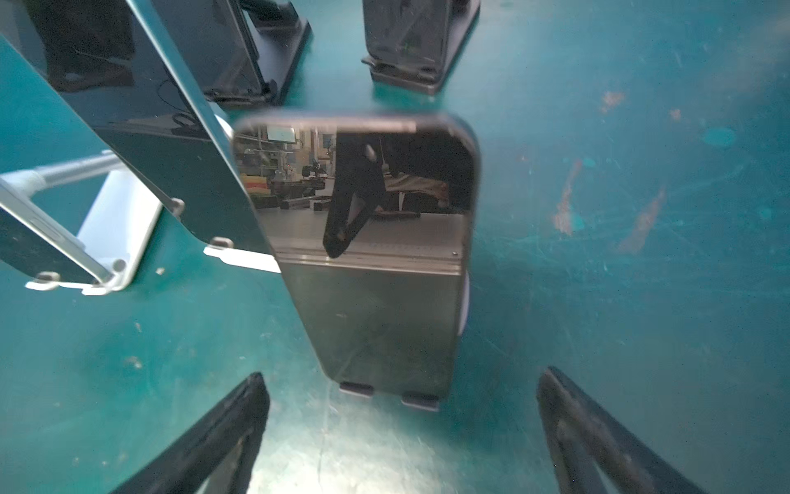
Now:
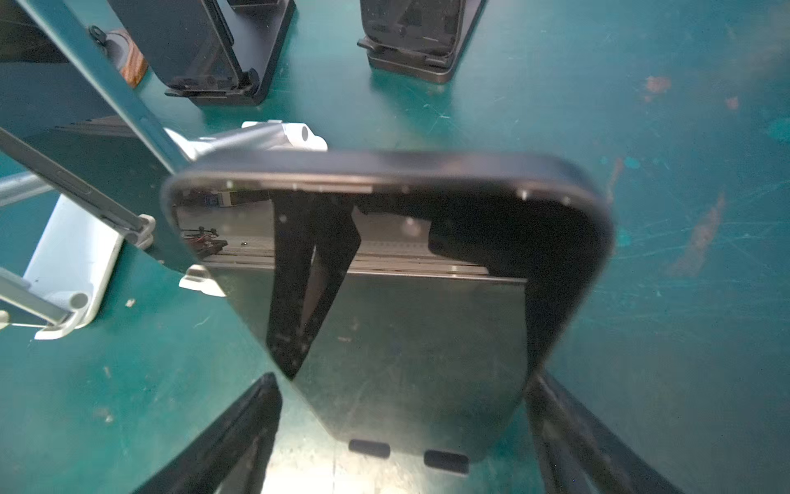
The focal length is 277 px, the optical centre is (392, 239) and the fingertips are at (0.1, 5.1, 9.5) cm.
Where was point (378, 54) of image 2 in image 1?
[379, 70]
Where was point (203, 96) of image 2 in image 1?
[230, 102]
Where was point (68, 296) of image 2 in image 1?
[111, 260]
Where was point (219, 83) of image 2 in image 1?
[242, 93]
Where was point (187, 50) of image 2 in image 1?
[218, 64]
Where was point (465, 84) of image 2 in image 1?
[452, 95]
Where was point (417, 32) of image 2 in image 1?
[416, 52]
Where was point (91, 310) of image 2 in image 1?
[128, 275]
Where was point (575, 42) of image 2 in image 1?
[547, 62]
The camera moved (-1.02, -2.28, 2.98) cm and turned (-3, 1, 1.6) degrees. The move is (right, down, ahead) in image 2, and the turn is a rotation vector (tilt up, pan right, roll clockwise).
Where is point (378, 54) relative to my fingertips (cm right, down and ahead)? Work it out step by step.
In image 1: (379, 70)
Lens distortion: small
Corrected for the turn = (379, 70) rotated by (3, -1, -1.6) degrees = (369, 50)
Parallax in x = 369 − 378 = -9 px, too small to triangulate
Depth by eye ≈ 21.1 cm
Right of the camera ≈ -1.1 cm
Down from the camera ≈ -13.1 cm
Offset = (right, down, depth) − fingertips = (-1.1, -13.1, 21.1) − (0.1, 5.1, 9.5) = (-1.2, -18.2, 11.6) cm
Between the fingers? no
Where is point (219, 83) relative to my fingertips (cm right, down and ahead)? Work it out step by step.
In image 1: (242, 93)
Lens distortion: small
Corrected for the turn = (242, 93) rotated by (3, -1, -1.6) degrees = (227, 77)
Parallax in x = 227 − 219 = 8 px, too small to triangulate
Depth by eye ≈ 21.1 cm
Right of the camera ≈ -13.2 cm
Down from the camera ≈ -11.1 cm
Offset = (right, down, depth) − fingertips = (-13.2, -11.1, 21.1) − (0.1, 5.1, 9.5) = (-13.3, -16.2, 11.6) cm
Between the fingers? no
